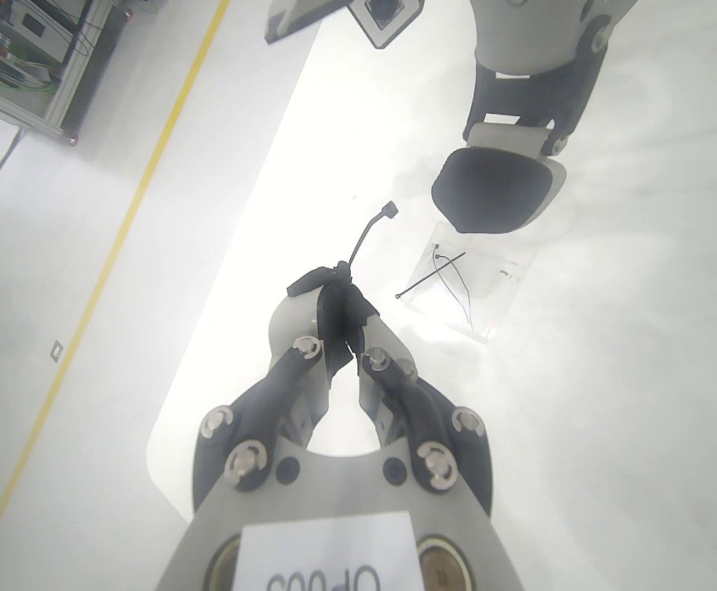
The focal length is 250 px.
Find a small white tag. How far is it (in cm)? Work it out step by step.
Pixel: (364, 553)
Edge pixels: (240, 551), (416, 551)
Apparent size = 416 - 240 = 176 px
Actual size ≈ 3.4 cm
Distance from the camera = focal length · actual size / apparent size = 250 · 3.4 / 176 = 4.8 cm
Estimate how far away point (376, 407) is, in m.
0.09
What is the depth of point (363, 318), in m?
0.11
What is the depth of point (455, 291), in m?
0.28
